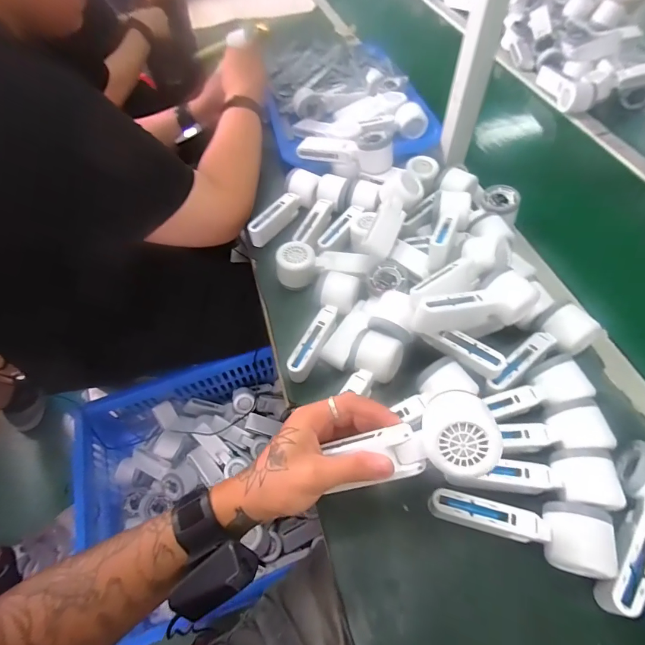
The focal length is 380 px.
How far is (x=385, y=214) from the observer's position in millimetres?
557

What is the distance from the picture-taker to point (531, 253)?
57.9 cm

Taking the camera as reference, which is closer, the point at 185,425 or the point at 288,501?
the point at 288,501

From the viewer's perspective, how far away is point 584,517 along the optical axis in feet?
1.19

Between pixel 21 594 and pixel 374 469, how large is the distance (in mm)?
290

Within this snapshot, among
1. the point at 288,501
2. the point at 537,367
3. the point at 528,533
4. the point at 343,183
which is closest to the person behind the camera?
the point at 288,501

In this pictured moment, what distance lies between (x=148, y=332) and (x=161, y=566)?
29.52 inches

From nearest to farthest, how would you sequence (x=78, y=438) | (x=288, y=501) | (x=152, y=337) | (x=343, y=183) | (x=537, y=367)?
(x=288, y=501), (x=537, y=367), (x=343, y=183), (x=78, y=438), (x=152, y=337)

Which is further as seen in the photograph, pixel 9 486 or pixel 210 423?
pixel 9 486

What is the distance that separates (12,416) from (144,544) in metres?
1.05

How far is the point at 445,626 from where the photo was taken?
1.204ft

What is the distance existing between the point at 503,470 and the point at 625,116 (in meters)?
0.88

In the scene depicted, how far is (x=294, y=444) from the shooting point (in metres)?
0.33

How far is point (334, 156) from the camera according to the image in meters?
0.66

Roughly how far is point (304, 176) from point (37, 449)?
3.686ft

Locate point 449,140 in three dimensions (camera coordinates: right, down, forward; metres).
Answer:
(0.230, -0.330, 0.696)

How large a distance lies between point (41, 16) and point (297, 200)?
1.310 ft

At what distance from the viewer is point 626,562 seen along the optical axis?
350mm

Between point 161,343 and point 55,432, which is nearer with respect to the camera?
point 161,343

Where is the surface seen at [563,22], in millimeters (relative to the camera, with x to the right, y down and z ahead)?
(600, -744, 955)

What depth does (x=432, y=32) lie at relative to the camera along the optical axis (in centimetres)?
143.2

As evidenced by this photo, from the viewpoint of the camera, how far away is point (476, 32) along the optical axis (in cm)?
57.1

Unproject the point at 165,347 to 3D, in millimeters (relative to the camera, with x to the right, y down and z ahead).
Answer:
(-414, 67, 1013)
